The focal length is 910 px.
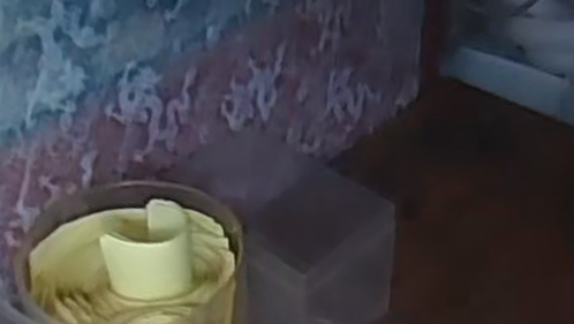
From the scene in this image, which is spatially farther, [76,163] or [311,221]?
[311,221]

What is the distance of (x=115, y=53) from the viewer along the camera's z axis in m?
0.56

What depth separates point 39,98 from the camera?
1.730ft

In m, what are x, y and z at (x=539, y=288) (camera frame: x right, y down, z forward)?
(0.184, 0.092, 0.642)

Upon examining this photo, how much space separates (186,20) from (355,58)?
20.3cm

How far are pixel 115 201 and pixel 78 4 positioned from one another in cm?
12.1

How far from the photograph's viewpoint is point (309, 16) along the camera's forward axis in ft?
2.25

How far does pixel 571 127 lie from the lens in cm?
80.6

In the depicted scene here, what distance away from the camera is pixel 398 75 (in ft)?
2.67

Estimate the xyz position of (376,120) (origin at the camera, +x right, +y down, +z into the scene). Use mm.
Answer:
(79, -37, 803)

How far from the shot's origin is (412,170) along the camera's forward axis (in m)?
0.73

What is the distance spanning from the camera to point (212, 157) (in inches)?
25.64

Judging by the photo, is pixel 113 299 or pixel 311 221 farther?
pixel 311 221

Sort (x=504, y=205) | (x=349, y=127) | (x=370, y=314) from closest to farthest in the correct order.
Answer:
(x=370, y=314)
(x=504, y=205)
(x=349, y=127)

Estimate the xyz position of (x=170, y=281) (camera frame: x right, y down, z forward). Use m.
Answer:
(-0.066, 0.068, 0.519)

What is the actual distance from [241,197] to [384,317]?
0.15 metres

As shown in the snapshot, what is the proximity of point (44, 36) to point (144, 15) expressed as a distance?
0.228 ft

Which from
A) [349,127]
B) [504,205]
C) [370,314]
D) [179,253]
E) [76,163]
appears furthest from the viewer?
[349,127]

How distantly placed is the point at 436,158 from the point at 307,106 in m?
0.12

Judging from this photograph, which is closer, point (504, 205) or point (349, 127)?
point (504, 205)

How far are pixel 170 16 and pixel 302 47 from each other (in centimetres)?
14.0

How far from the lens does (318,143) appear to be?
745mm

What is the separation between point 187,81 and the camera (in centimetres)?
61.1
